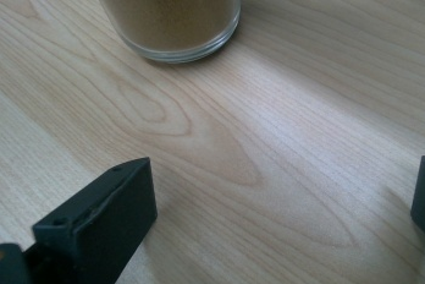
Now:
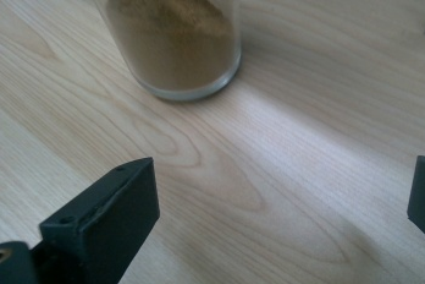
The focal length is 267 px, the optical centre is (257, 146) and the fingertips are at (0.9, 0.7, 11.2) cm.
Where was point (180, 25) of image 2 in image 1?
out of view
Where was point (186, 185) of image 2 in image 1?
[173, 155]
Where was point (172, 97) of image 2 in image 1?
[162, 59]
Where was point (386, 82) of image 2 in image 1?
[407, 46]
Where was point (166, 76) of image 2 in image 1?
[155, 35]
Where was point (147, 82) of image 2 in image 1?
[134, 42]
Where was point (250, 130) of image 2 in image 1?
[249, 96]
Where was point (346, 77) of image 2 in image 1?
[360, 41]
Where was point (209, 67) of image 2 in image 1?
[202, 26]
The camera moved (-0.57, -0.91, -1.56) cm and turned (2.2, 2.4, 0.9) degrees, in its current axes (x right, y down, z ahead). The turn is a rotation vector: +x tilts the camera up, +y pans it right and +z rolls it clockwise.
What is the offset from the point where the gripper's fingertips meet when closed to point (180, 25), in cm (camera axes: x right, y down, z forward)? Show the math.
In image 1: out of view, so can't triangulate
Estimated depth ≈ 10.3 cm
Right of the camera = (x − centre x) × depth ÷ focal length = (180 − 257) × 10.3 ÷ 267 = -3.0 cm
Down from the camera = (y − centre y) × depth ÷ focal length = (25 − 146) × 10.3 ÷ 267 = -4.7 cm
Offset = (right, down, depth) − fingertips = (-3.0, -4.7, 10.3) − (0.9, 0.7, 11.2) = (-3.9, -5.4, -0.9) cm
Between the fingers? no
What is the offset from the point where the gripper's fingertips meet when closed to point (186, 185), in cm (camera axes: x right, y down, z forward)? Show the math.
In image 1: (173, 155)
Lens distortion: small
Without the rotation = (173, 155) rotated by (-2.2, -2.4, -0.9) degrees = (161, 167)
Disparity in x = 161 − 186 = -25 px
Pixels from centre = 161 − 257 = -96 px
Depth = (focal length × move right − pixels from centre × move ahead) ÷ disparity = (267 × (-0.57) − (-96) × (-1.56)) ÷ (-25) = (-152.19 − 149.76) ÷ (-25) = -301.95 ÷ (-25) = 12.1 cm
Right of the camera = (x − centre x) × depth ÷ focal length = (186 − 257) × 12.1 ÷ 267 = -3.2 cm
Down from the camera = (y − centre y) × depth ÷ focal length = (185 − 146) × 12.1 ÷ 267 = 1.8 cm
Offset = (right, down, depth) − fingertips = (-3.2, 1.8, 12.1) − (0.9, 0.7, 11.2) = (-4.1, 1.1, 0.9) cm
Between the fingers? maybe
